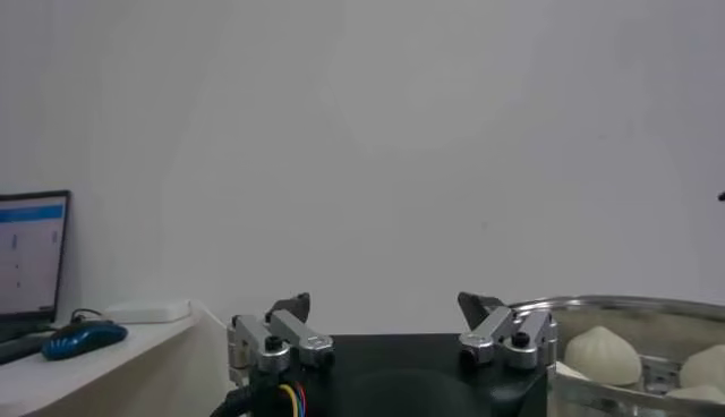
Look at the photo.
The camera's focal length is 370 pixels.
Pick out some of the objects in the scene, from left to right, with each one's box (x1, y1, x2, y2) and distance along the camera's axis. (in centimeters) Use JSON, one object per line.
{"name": "blue computer mouse", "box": [41, 321, 128, 360], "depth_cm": 46.8}
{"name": "metal steamer pot", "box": [511, 296, 725, 417], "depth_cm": 44.7}
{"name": "white steamed bun", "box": [564, 326, 642, 385], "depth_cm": 40.9}

